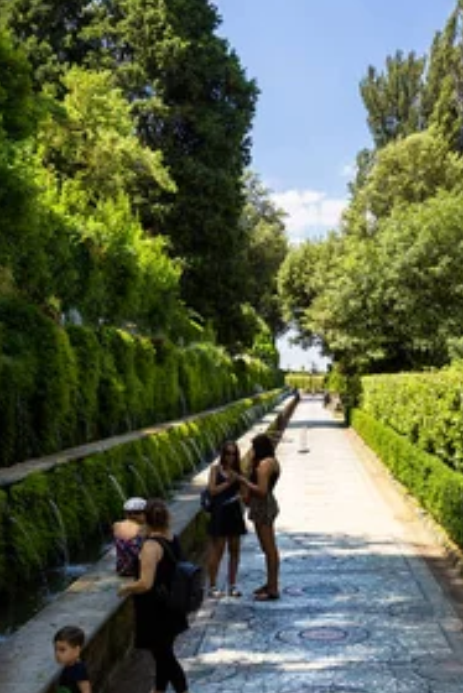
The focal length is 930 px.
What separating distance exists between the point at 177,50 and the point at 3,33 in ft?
39.8

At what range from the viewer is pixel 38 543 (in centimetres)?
1001

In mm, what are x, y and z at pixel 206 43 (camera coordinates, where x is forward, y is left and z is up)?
(33749, 851, 10911)

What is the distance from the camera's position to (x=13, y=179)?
1315 cm

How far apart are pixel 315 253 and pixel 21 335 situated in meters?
44.0

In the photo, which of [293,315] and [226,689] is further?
[293,315]

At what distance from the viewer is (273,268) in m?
65.7

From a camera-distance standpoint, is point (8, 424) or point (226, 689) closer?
point (226, 689)

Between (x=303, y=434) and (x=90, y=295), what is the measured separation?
18012mm

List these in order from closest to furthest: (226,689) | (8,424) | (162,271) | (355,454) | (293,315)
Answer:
(226,689)
(8,424)
(162,271)
(355,454)
(293,315)

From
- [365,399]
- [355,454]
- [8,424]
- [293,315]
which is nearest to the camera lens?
[8,424]

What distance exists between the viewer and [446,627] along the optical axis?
26.5 feet

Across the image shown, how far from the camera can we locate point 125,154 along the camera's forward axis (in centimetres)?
2690

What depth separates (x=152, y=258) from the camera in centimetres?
2347

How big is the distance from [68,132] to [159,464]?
14188 mm

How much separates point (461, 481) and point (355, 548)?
1682 mm

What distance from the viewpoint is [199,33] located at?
3406 cm

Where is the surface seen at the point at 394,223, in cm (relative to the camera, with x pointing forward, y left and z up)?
(3639, -648, 486)

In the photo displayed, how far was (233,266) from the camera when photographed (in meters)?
35.0

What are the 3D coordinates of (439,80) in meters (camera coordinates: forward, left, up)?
(53.39, -12.14, 15.55)

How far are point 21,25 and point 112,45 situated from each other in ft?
11.9

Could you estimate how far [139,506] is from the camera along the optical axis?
690cm

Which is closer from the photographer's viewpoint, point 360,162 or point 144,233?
point 144,233
